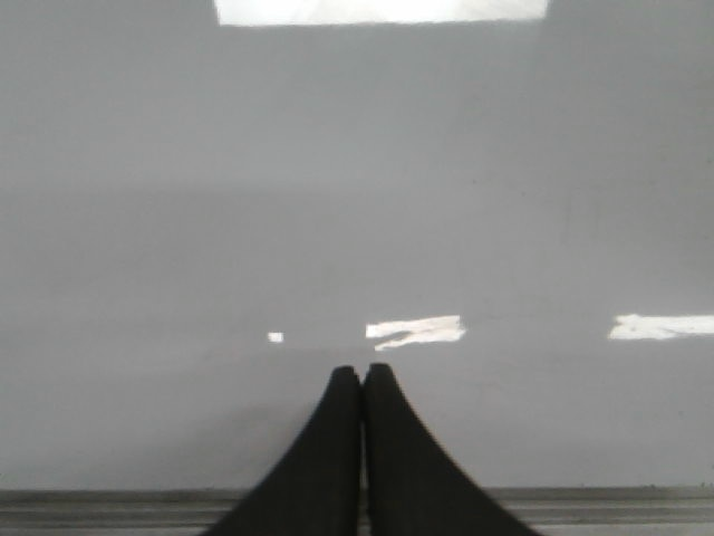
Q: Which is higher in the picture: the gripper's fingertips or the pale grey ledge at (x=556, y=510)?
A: The gripper's fingertips
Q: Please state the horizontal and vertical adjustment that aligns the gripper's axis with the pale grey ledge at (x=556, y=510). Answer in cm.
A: 4.9 centimetres to the right / 3.9 centimetres down
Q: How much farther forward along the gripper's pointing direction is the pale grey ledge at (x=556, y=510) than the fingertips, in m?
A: Approximately 0.010 metres
